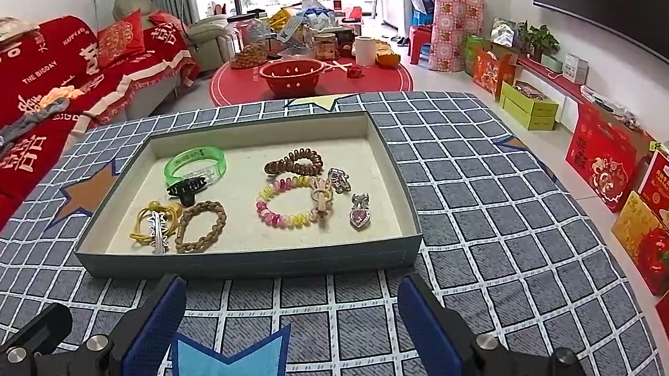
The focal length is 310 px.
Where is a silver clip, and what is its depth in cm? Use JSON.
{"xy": [155, 225], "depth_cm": 27.6}
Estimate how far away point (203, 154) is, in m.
0.384
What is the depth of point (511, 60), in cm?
161.4
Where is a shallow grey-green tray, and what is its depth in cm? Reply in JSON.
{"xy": [248, 263], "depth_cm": 22.2}
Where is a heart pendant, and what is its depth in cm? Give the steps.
Location: (360, 214)
Endpoints: (359, 193), (359, 230)
Size in pixels = 230 - 193 = 37 px
Physical size ≈ 3.4 cm
Depth = focal length * physical size / size in pixels = 310 * 3.4 / 37 = 28.5 cm
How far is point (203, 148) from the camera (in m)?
0.379
